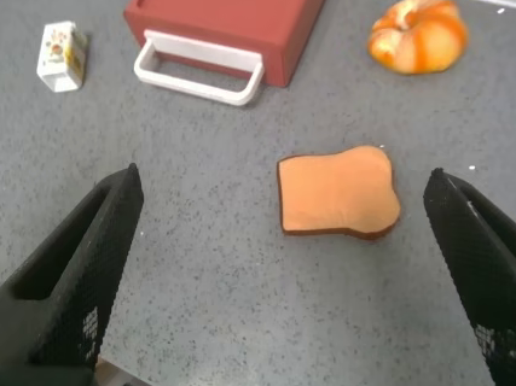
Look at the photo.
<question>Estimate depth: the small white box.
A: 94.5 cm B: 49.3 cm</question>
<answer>B</answer>
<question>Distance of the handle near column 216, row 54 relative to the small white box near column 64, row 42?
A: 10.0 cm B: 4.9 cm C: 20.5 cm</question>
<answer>C</answer>
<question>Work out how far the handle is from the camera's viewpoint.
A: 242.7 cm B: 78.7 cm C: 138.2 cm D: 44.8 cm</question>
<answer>D</answer>
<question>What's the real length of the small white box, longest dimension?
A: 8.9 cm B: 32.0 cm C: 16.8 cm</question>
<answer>A</answer>
